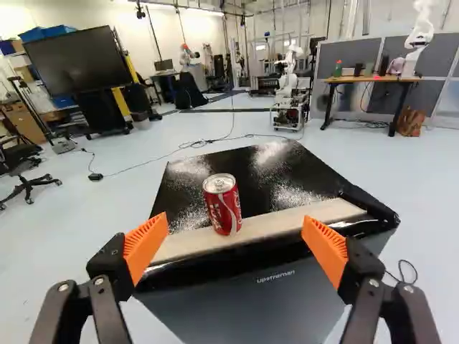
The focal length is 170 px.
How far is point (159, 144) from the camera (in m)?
3.06
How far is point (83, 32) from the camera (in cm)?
249.8
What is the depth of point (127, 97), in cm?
408.1
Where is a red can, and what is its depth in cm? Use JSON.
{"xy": [223, 203], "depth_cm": 27.1}
